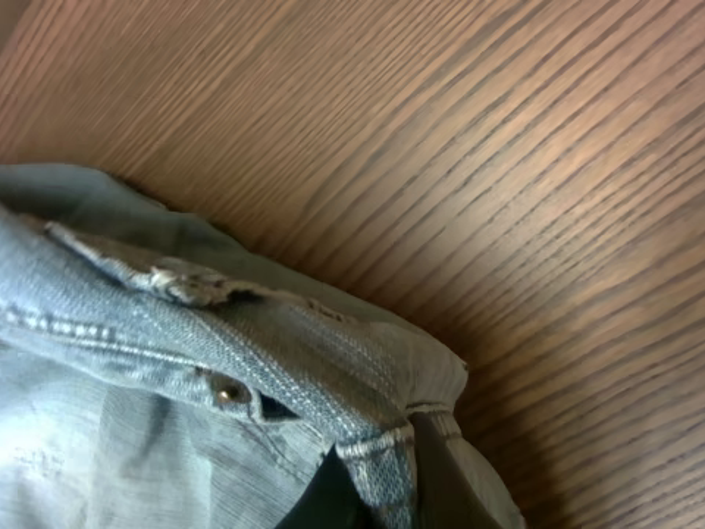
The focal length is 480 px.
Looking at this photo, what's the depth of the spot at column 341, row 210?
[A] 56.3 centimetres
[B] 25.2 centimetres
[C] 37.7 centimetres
[B] 25.2 centimetres
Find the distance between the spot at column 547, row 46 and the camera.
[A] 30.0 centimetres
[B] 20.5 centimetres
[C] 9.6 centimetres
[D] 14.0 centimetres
[B] 20.5 centimetres
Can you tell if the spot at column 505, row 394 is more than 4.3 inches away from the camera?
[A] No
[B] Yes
[B] Yes
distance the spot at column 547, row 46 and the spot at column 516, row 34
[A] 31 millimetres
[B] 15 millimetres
[B] 15 millimetres
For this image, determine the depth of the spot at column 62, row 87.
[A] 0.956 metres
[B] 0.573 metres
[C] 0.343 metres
[C] 0.343 metres
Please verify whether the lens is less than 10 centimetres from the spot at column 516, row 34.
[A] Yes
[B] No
[B] No
